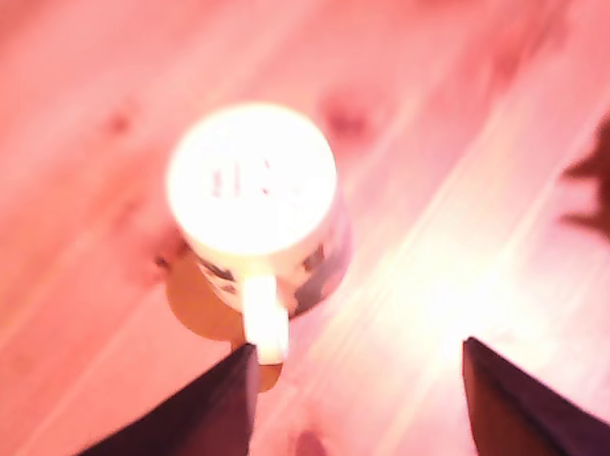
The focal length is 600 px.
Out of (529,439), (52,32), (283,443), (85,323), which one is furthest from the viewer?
(52,32)

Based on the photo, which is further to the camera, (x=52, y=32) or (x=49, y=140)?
(x=52, y=32)

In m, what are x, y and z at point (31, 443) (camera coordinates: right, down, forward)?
(-0.133, 0.105, 0.302)

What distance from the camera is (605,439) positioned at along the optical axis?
0.085 m

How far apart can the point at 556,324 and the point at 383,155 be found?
0.449 feet

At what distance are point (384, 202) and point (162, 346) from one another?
14.5cm

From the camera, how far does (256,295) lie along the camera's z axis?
0.860ft

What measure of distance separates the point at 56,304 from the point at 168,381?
7.6cm

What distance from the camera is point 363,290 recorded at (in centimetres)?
32.3

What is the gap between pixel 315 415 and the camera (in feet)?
0.975

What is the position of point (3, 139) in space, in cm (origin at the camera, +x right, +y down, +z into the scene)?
(-18.1, -5.3, 37.6)

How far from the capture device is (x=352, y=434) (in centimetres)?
29.2

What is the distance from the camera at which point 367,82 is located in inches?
14.96

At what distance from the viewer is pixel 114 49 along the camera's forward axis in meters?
0.402

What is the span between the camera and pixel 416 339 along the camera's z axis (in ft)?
1.014

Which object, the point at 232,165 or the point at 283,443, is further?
the point at 283,443

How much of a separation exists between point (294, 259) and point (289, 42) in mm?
193

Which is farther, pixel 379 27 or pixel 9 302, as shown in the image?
pixel 379 27

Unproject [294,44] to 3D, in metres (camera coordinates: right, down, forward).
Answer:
(-0.007, -0.121, 0.397)

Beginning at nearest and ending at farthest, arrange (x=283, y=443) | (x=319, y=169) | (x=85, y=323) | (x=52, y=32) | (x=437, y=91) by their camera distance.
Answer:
1. (x=319, y=169)
2. (x=283, y=443)
3. (x=85, y=323)
4. (x=437, y=91)
5. (x=52, y=32)

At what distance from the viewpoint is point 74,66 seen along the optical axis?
0.398 meters

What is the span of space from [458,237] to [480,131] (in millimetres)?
73
